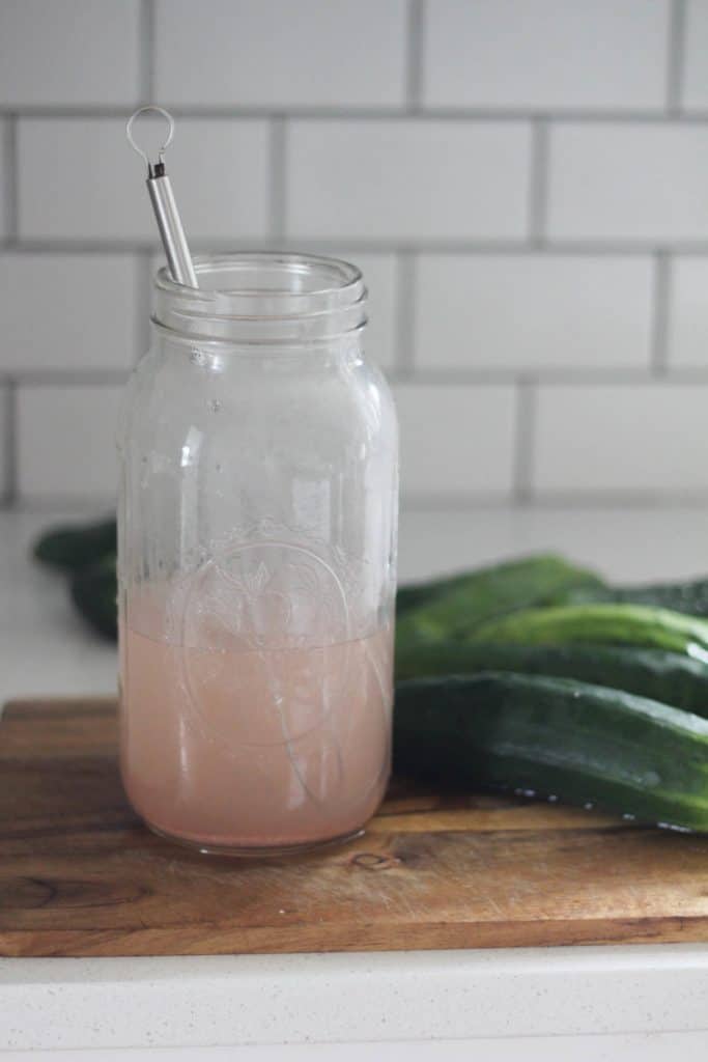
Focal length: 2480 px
deeper object, the jar neck vs the white subway tile at (114, 179): the white subway tile
distance camera to the dark green cucumber at (486, 595): 1.26 meters
lens-to-glass mason jar at (259, 559) distance: 0.98 meters
further back: pixel (519, 137) or pixel (646, 858): pixel (519, 137)
greater camera distance (the metal straw at (166, 204), pixel (84, 25)): pixel (84, 25)
